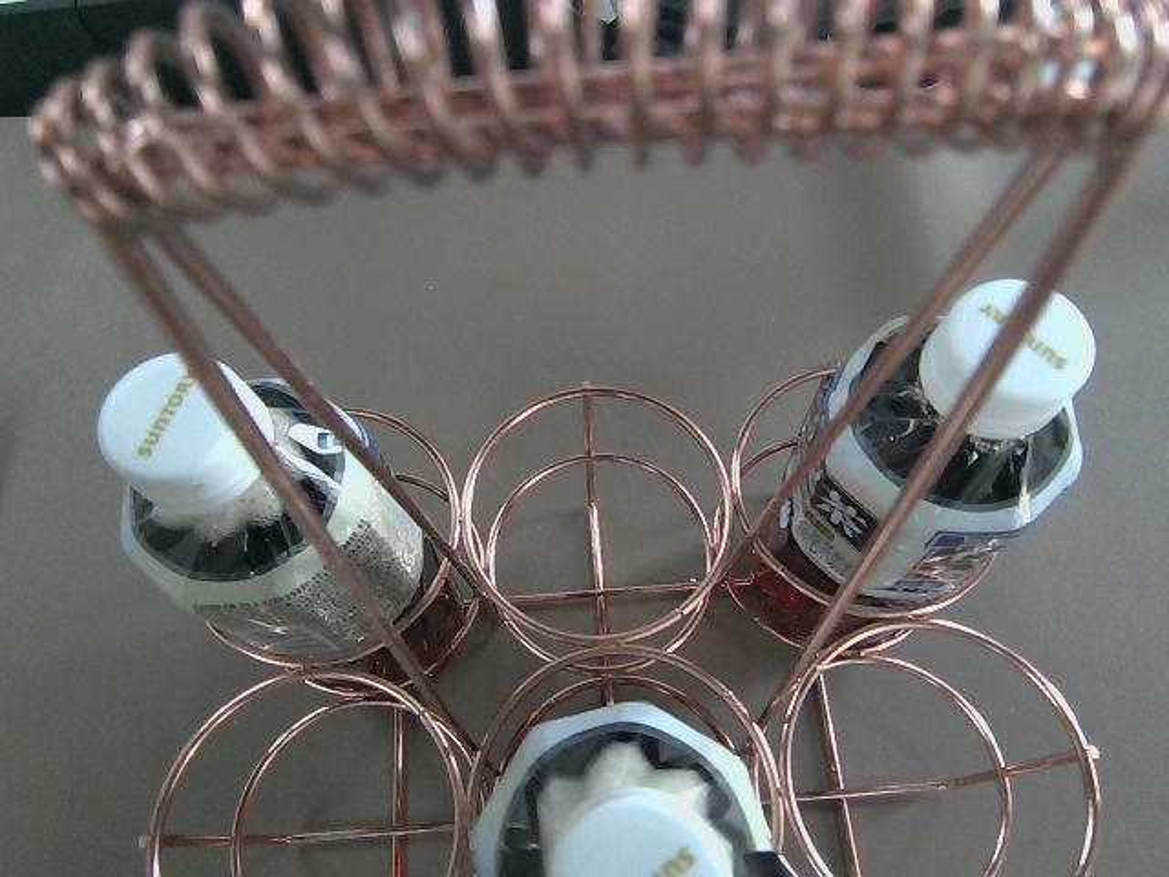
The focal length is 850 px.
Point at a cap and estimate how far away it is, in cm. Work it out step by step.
Pixel: (165, 437)
Endpoints: (122, 379), (213, 509)
Apparent size = √((213 − 122)² + (509 − 379)²) = 159 px
Real size ≈ 3.3 cm
Distance from the camera = focal length × real size ÷ apparent size = 850 × 3.3 ÷ 159 = 17.6 cm
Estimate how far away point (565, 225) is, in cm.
46.3
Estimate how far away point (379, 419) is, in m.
0.386
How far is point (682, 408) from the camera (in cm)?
41.3
